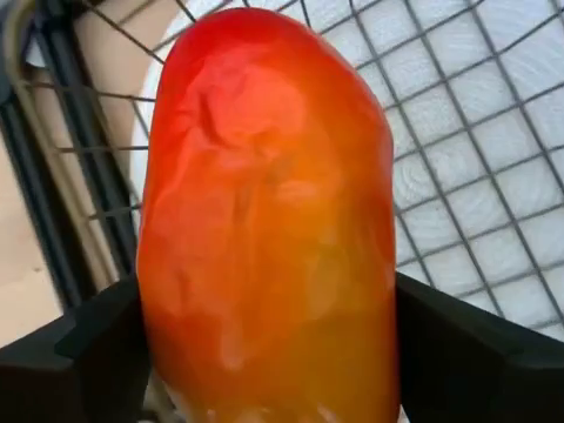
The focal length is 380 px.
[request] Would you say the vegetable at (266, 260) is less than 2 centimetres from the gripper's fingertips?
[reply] No
